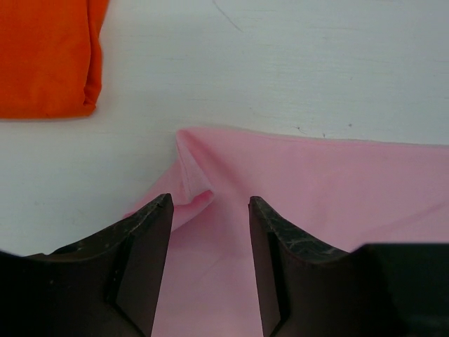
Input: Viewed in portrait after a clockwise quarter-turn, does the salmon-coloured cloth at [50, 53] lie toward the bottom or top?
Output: Top.
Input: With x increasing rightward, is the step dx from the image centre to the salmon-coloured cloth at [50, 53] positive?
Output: No.
